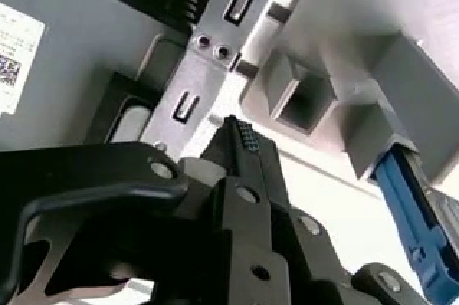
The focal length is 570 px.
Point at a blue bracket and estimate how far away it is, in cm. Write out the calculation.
Pixel: (423, 239)
Edges: (401, 238), (438, 223)
Size in pixels = sqrt((438 - 401)^2 + (238 - 223)^2) = 40 px
Real size ≈ 2.0 cm
Depth = focal length * real size / size in pixels = 570 * 2.0 / 40 = 28.5 cm
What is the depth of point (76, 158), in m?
0.105
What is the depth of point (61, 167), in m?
0.100
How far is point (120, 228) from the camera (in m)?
0.108
